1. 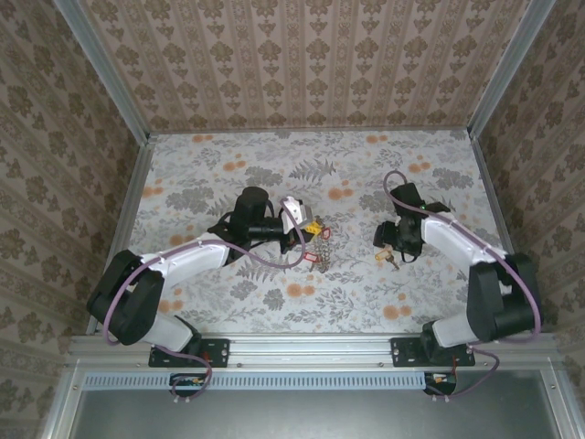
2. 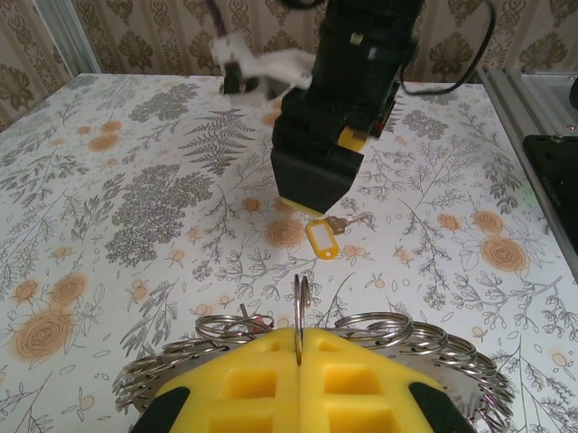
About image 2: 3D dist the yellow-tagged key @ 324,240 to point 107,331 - 0.201 m.
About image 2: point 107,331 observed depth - 0.282 m.
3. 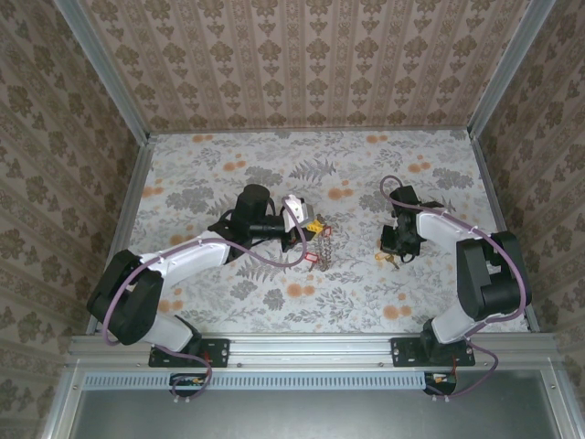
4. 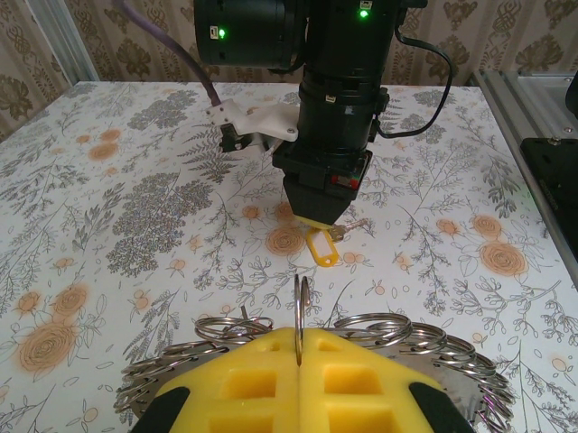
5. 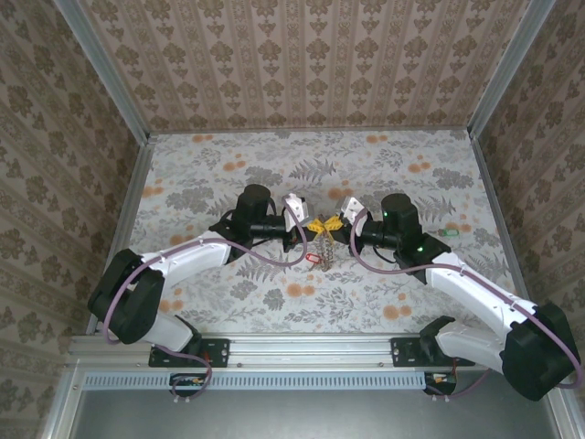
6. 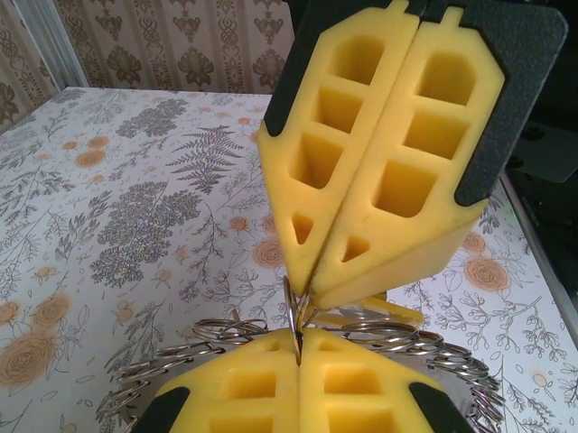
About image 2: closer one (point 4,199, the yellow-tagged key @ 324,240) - The yellow-tagged key @ 324,240.
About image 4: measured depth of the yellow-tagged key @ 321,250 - 0.336 m.
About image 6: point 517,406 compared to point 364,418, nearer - Point 364,418.
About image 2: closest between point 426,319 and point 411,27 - Point 411,27.
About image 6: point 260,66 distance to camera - 0.627 m.
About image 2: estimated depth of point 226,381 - 0.070 m.
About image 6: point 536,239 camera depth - 0.355 m.
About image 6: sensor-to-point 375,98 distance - 0.073 m.
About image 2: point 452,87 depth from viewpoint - 0.543 m.
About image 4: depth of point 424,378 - 0.066 m.
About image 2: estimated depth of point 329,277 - 0.309 m.
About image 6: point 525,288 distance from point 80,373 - 0.379 m.
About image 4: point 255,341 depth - 0.082 m.
